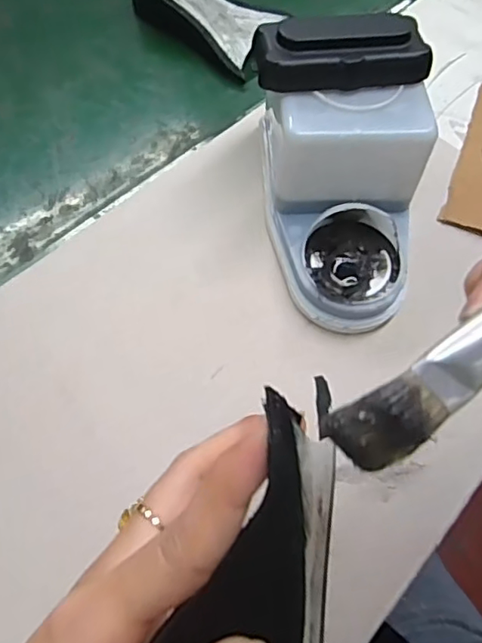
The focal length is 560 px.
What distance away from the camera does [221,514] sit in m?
0.152

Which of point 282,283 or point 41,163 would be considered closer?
point 282,283

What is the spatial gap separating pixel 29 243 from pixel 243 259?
0.163 meters

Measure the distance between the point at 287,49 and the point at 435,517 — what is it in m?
0.288

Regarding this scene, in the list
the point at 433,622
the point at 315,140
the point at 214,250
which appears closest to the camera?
the point at 315,140

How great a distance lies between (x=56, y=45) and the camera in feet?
1.696

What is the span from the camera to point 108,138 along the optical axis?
1.542 feet

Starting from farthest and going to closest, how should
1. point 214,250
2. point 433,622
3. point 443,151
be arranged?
point 433,622 → point 443,151 → point 214,250

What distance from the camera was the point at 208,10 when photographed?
1.636ft

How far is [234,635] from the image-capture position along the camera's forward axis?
16.7 cm

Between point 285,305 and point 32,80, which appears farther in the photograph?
point 32,80

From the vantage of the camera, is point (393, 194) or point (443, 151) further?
point (443, 151)

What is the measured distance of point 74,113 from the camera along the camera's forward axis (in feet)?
1.570

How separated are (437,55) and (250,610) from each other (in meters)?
0.508

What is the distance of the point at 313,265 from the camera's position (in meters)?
0.372

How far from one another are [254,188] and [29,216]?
0.177m

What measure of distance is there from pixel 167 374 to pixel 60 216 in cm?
16.5

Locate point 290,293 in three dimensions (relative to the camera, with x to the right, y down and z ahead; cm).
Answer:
(3.4, -2.2, 38.5)

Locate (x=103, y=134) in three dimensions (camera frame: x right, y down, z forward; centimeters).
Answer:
(-11.9, -16.3, 47.2)

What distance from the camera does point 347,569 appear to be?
0.327 metres

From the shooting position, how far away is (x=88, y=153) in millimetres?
462

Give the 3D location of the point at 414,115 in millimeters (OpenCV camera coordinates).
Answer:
(107, -128, 331)

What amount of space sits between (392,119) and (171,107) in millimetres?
236
